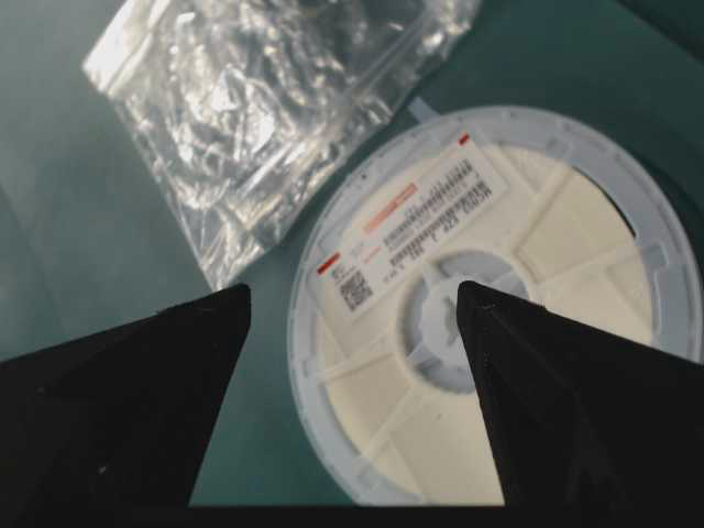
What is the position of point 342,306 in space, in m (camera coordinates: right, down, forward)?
(-0.002, 0.014, 0.315)

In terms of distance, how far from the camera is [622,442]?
0.076m

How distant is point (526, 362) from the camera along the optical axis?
10.1 cm

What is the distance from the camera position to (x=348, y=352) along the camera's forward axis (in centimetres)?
31.0

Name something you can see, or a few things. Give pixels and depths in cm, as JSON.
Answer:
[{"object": "reel", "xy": [451, 429], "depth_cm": 27.8}]

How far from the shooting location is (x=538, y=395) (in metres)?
0.095

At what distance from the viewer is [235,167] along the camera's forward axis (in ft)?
1.230

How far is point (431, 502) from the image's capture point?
0.909ft

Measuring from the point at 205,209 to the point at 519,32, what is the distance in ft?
0.606

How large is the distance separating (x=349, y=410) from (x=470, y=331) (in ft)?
0.574

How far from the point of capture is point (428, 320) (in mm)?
291

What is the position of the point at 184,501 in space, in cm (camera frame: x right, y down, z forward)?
(-2.8, 3.9, 12.3)

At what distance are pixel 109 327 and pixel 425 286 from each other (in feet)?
0.697

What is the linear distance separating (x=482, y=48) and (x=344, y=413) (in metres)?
0.167

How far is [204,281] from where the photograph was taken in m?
0.380

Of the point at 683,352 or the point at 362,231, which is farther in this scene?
the point at 362,231

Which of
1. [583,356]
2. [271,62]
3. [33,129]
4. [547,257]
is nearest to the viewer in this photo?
[583,356]

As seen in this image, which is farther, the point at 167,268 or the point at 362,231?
the point at 167,268
